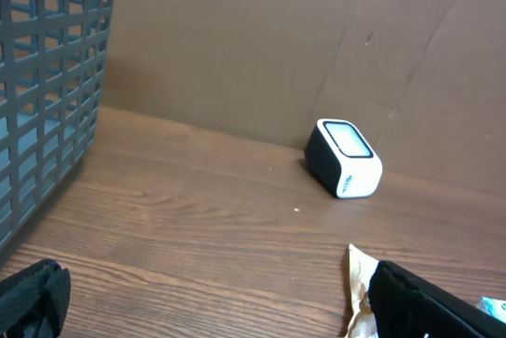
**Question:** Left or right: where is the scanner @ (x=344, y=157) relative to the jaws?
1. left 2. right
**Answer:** 2.

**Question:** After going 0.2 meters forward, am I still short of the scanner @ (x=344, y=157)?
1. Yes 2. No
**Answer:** 1.

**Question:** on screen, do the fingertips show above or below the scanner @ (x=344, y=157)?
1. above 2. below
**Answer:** 2.

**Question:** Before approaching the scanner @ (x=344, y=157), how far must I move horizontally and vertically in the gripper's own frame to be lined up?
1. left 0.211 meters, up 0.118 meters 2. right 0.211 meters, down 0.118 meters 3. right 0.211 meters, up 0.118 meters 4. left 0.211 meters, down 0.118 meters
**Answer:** 2.

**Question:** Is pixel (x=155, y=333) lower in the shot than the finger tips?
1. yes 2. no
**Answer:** 1.

